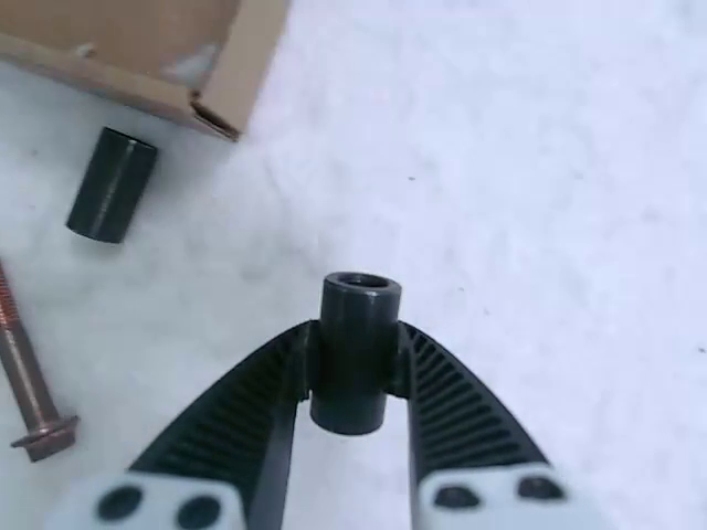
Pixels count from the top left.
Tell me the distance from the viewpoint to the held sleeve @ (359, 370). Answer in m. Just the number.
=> 0.117
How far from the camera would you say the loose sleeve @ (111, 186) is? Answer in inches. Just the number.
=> 6.1
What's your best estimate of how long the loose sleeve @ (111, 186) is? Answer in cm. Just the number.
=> 3.4
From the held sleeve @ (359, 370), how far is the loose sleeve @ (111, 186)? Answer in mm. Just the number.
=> 99
